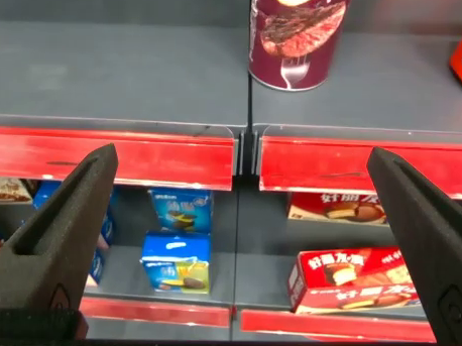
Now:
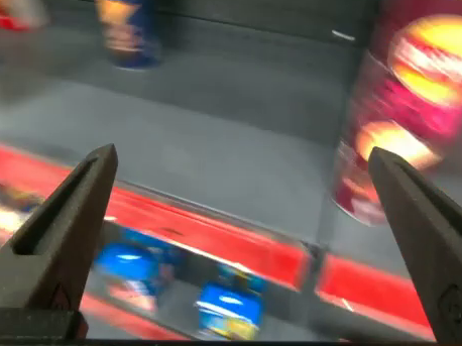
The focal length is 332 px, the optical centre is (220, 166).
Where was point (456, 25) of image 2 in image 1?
out of view
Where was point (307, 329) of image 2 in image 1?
[263, 252]
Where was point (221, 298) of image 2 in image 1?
[167, 246]
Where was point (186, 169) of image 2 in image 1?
[65, 85]
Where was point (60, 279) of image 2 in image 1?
on the gripper
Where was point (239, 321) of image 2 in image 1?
[189, 263]
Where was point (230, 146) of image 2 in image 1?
[119, 50]
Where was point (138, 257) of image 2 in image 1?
hidden
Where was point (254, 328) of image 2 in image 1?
[205, 264]
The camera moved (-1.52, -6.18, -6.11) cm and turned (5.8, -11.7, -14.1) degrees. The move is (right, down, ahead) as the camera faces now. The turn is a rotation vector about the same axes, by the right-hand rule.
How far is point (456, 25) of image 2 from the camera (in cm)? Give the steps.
In image 1: out of view, so can't triangulate
Estimated depth: about 18.3 cm
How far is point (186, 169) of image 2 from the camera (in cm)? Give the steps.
In image 1: (65, 85)
Lens distortion: small
Corrected for the turn = (65, 85) rotated by (-5.8, 11.7, 14.1) degrees = (161, 99)
Shift in y = 99 - 169 = -70 px
Pixels from centre = 99 - 166 = -67 px
Depth = (focal length * move down - pixels from centre * move ahead) / shift = (332 * (-6.18) - (-67) * (-6.11)) / (-70) = (-2051.76 - 409.37) / (-70) = -2461.13 / (-70) = 35.2 cm
